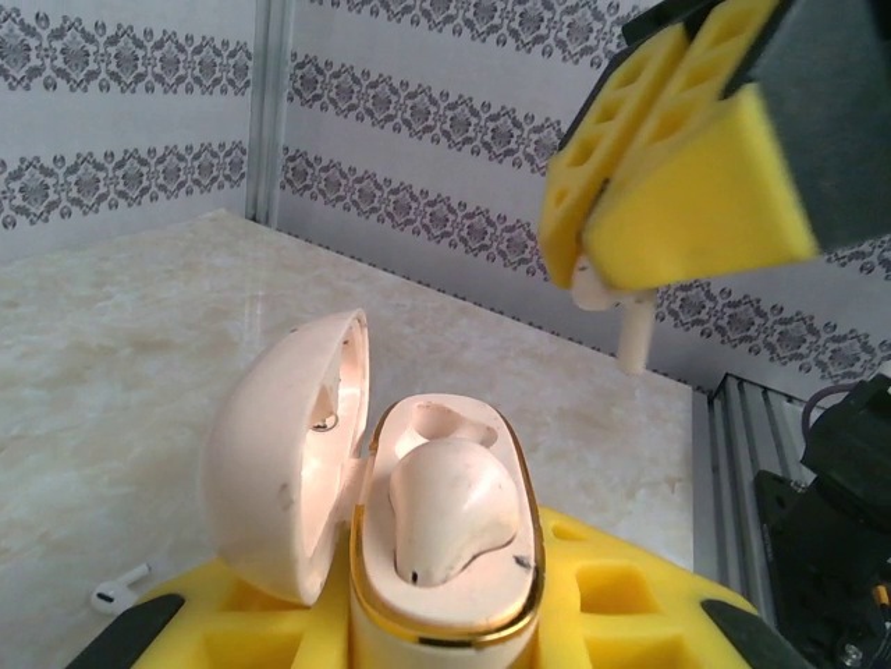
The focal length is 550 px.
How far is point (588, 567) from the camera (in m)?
0.070
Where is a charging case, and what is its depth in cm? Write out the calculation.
Position in the image: (286, 477)
Endpoints: (231, 393), (535, 617)
Size in pixels = √((535 - 231)² + (617 - 393)²) = 378 px
Physical size ≈ 4.1 cm
Depth = focal length × physical size / size in pixels = 550 × 4.1 / 378 = 6.0 cm
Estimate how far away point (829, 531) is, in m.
0.387
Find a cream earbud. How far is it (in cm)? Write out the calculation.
Position in the image: (453, 491)
Endpoints: (449, 437), (460, 572)
Size in pixels = √((460 - 449)² + (572 - 437)²) = 135 px
Physical size ≈ 1.5 cm
Depth = focal length × physical size / size in pixels = 550 × 1.5 / 135 = 6.1 cm
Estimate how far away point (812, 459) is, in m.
0.382
